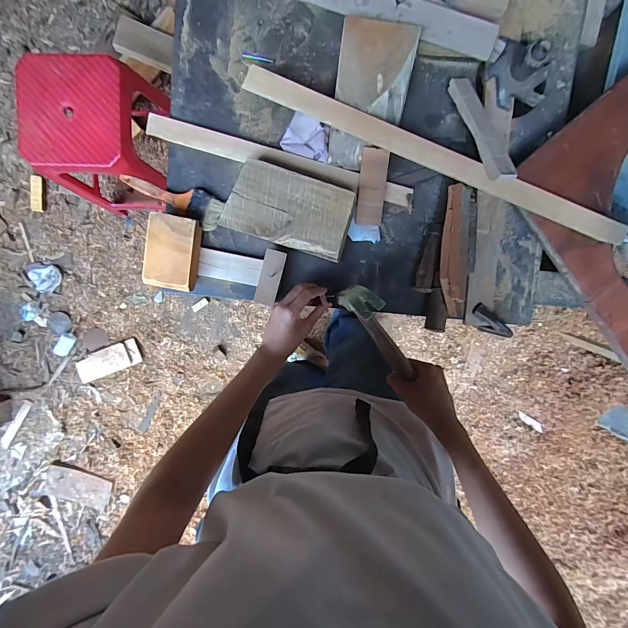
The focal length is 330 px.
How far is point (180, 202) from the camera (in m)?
0.54
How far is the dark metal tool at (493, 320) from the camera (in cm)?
57.4
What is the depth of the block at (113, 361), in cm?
132.7
